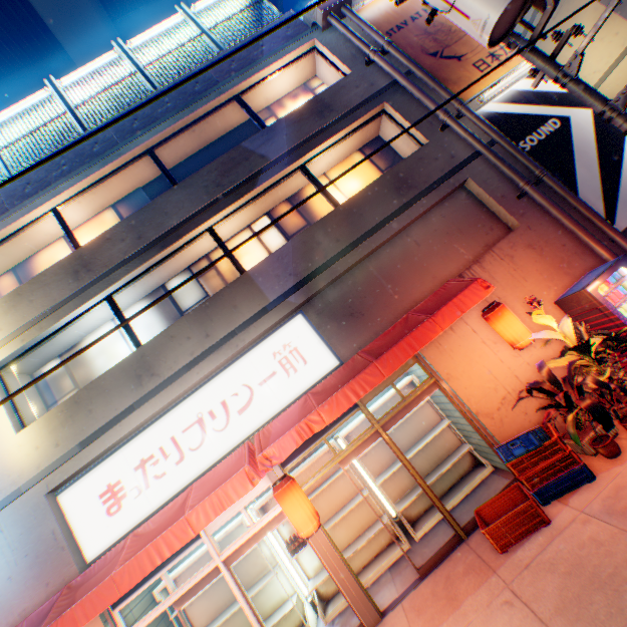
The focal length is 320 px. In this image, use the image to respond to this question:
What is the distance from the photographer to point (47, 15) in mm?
14410

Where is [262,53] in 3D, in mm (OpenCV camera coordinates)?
(-1450, -7367, 9038)

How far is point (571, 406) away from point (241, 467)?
5.85m

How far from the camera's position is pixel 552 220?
726 centimetres

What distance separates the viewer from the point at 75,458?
6.37m

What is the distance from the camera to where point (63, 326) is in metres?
7.31

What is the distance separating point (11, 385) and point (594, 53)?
18.1 metres

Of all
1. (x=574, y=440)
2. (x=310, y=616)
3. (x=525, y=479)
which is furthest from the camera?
(x=310, y=616)

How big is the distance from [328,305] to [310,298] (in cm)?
44

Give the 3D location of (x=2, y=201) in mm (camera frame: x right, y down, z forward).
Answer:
(-7841, -2839, 8106)

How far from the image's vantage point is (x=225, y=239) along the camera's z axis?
8.63 m

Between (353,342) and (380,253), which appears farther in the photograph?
(380,253)

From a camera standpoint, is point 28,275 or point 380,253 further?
point 28,275

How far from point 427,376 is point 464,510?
2.74 meters

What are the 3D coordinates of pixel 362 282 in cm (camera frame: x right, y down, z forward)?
(113, -72, 737)

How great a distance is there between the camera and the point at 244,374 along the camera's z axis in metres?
6.89

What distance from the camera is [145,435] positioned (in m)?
6.65

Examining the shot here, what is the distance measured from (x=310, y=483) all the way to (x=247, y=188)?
265 inches

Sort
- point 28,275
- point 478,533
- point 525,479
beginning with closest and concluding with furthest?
point 525,479
point 478,533
point 28,275

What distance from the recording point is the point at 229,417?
21.9ft

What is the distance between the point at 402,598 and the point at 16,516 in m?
7.30

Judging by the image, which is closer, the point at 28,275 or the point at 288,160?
the point at 288,160

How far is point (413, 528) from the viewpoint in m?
7.17
